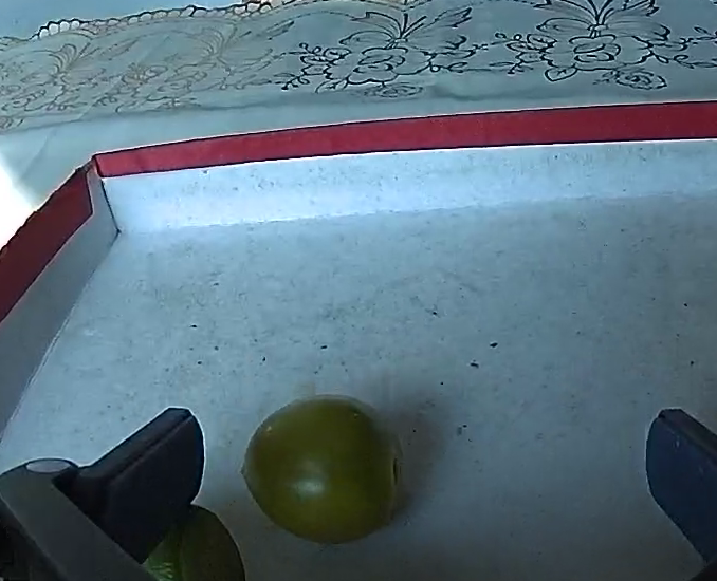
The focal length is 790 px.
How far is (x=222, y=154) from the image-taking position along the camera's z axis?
0.936ft

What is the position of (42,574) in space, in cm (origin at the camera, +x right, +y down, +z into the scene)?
(-3.6, 3.2, 8.0)

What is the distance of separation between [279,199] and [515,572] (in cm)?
17.1

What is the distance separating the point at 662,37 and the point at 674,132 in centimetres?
18.1

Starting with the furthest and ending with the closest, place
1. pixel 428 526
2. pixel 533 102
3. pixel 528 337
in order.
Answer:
pixel 533 102 > pixel 528 337 > pixel 428 526

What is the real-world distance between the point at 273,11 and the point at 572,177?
0.34 metres

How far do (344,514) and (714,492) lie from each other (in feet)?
0.27

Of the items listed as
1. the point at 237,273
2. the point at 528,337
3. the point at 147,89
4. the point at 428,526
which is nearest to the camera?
the point at 428,526

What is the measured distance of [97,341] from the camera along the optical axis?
0.25 metres

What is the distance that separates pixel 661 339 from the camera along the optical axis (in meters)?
0.21

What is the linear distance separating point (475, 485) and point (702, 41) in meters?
0.33

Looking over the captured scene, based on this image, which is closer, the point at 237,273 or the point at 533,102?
the point at 237,273

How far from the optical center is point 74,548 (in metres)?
0.08

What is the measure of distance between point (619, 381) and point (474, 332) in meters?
0.05

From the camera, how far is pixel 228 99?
41.0 cm

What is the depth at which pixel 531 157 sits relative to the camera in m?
0.27

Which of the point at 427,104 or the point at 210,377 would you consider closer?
the point at 210,377

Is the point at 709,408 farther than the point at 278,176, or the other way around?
the point at 278,176

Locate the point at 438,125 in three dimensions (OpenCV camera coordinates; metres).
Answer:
(0.028, -0.058, 0.274)

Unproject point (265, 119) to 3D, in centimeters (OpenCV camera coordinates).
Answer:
(-4.5, -8.2, 37.7)

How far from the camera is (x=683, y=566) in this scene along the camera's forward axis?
153 millimetres

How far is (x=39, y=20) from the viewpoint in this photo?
0.76 m

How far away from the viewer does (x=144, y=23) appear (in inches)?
22.58
